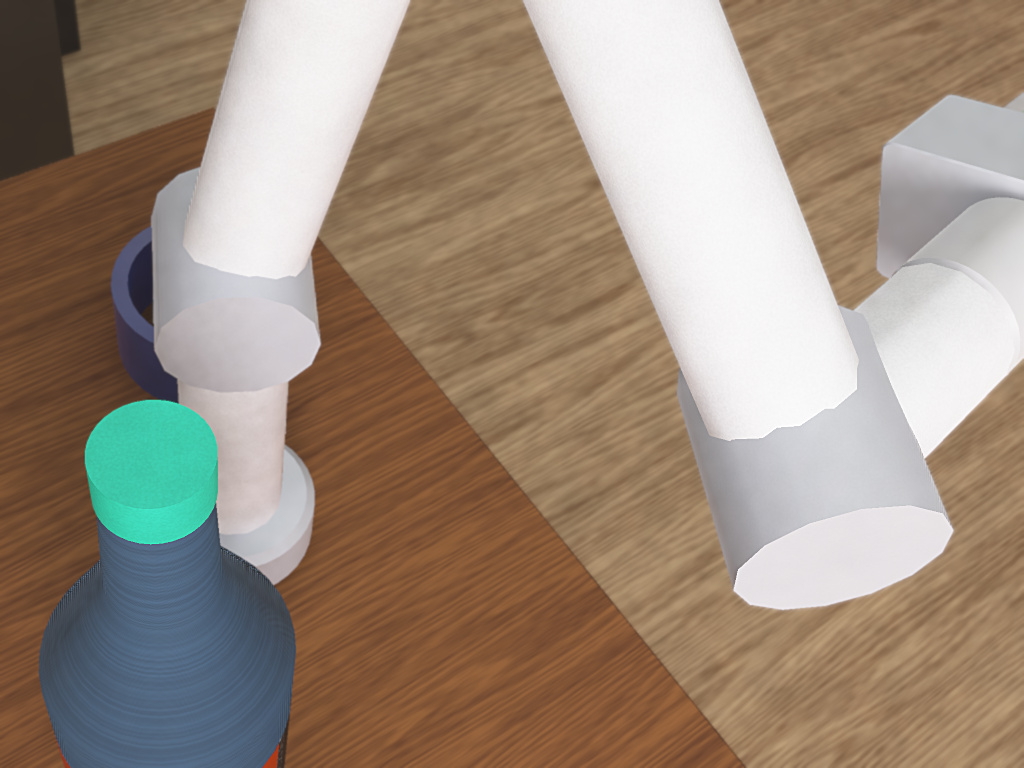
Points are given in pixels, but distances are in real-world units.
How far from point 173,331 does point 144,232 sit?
0.778ft

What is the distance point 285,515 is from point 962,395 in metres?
0.338

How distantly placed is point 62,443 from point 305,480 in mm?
129

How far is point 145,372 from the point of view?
647 mm

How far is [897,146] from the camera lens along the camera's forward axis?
41.6 cm

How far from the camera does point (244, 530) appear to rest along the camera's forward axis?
0.585 m

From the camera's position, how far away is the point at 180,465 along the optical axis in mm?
300

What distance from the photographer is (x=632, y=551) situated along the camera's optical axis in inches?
63.18

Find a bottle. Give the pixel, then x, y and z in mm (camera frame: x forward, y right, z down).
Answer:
(165, 615), at (337, -91, 61)

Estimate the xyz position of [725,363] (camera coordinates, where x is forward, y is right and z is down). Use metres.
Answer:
(0.322, 0.053, -0.005)

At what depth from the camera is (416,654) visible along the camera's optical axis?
606 millimetres

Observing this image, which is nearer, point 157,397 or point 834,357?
point 834,357

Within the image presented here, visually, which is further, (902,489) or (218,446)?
(218,446)

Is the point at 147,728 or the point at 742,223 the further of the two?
the point at 147,728

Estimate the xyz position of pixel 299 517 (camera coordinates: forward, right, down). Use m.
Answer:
(0.597, -0.099, 0.062)

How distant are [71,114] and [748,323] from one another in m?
1.730

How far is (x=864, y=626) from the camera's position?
1.602 metres

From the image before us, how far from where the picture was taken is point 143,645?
34.6 centimetres
